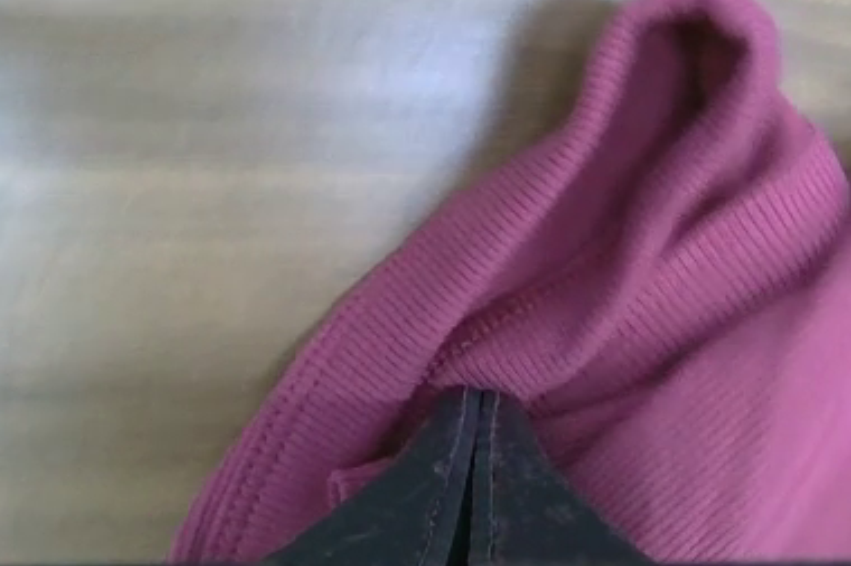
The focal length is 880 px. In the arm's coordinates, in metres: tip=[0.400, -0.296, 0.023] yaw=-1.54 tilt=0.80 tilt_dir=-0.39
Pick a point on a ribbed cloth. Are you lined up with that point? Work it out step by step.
Ribbed cloth: pixel (771, 359)
Going straight down, the gripper lands at: (469, 400)
Error right in the picture ≈ 0.047 m
Error up in the picture ≈ 0.008 m
Picture right, in the arm's axes = (cos(yaw), sin(yaw)) = (cos(-1.54), sin(-1.54)) = (0.031, -1.000)
Picture up, in the arm's axes = (-sin(yaw), cos(yaw)) = (1.000, 0.031)
Move = error right * picture right + error up * picture up = 0.047 * (0.031, -1.000) + 0.008 * (1.000, 0.031) = (0.009, -0.047) m
Target = tip + move = (0.400, -0.296) + (0.009, -0.047) = (0.409, -0.343) m
Distance to move = sqrt(0.009^2 + (-0.047)^2) = 0.048 m
Lined up (within 0.02 m)? 0.048 >= 0.02, so no
